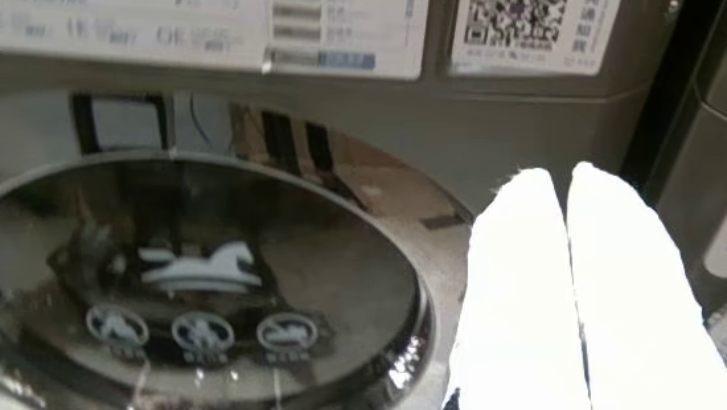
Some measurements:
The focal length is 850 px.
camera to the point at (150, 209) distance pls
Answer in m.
0.699 m
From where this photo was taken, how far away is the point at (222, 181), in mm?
668 mm
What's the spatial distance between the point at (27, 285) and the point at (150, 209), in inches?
6.0 in
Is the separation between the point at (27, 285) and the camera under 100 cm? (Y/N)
Y
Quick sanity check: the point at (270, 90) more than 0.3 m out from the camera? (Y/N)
Y
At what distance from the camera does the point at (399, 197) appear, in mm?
664 mm
